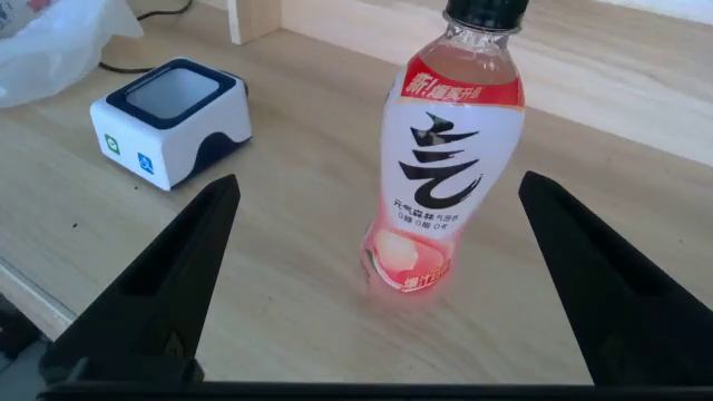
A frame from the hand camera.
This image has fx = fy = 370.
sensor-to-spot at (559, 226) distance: 10.3 cm
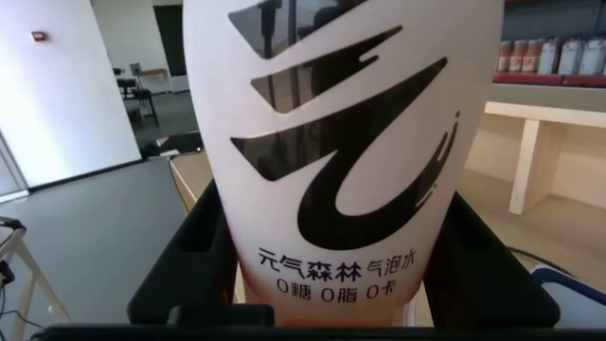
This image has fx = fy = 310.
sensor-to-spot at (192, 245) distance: 8.5 cm
